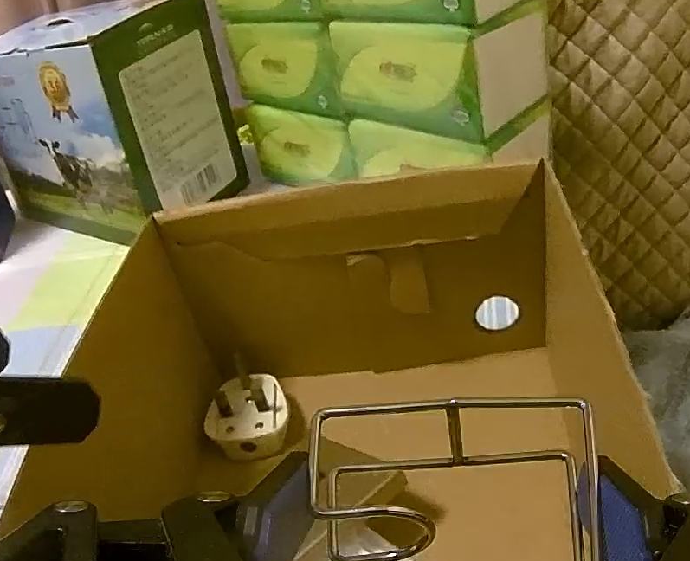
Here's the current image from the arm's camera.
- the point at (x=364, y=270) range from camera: 346 mm.
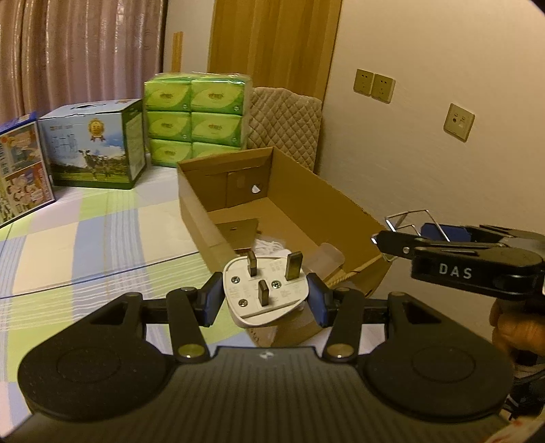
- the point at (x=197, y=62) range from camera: 735 mm.
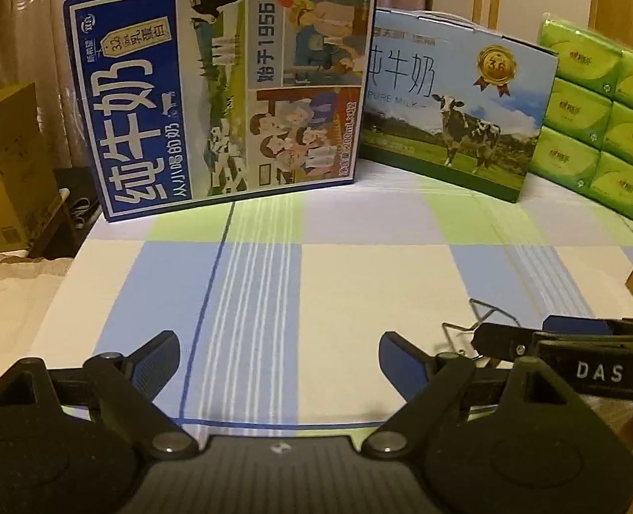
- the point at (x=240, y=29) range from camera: 262 mm.
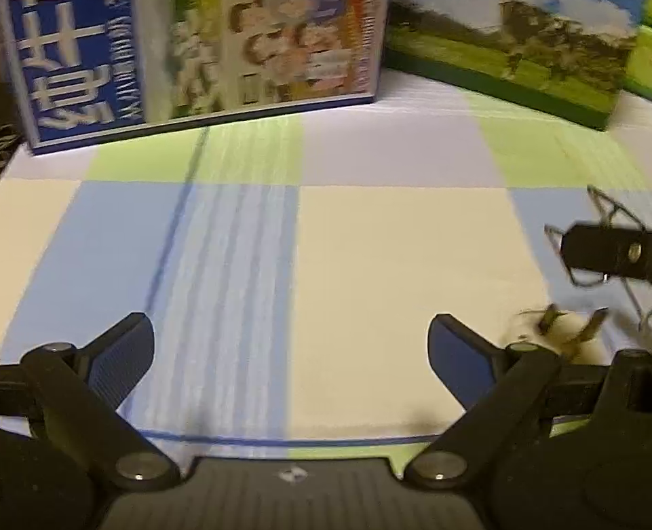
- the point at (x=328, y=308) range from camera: 259 mm.
